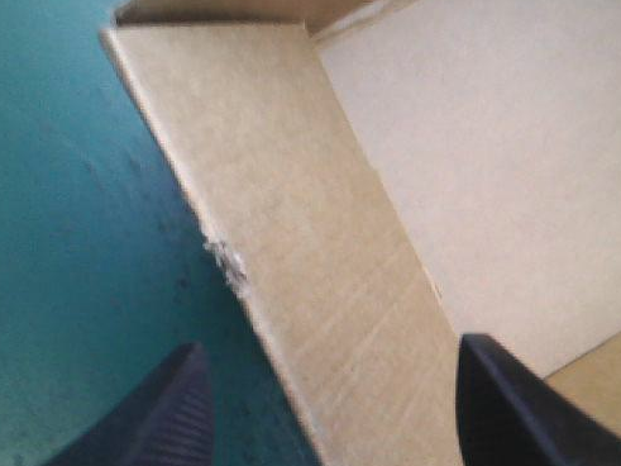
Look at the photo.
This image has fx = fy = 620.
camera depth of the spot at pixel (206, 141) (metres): 0.164
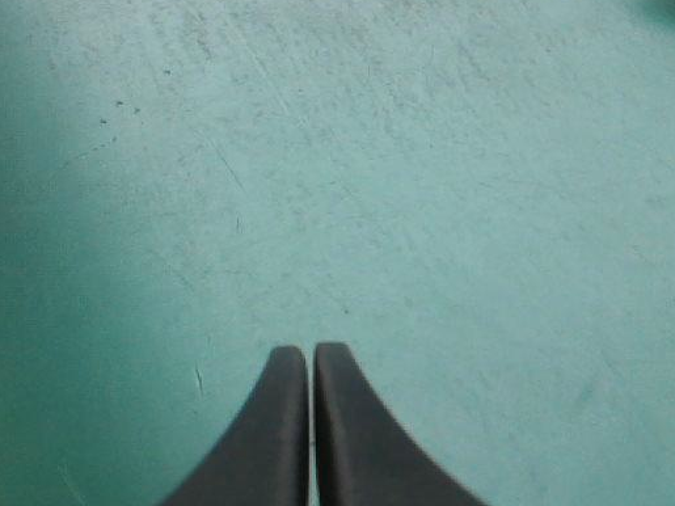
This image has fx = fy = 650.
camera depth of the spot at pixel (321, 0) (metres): 0.355
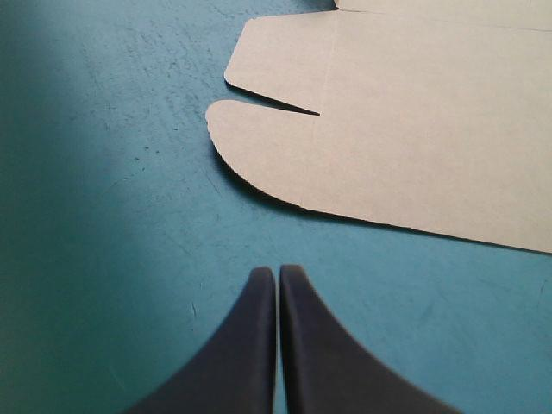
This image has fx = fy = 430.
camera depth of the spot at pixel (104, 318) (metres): 0.264
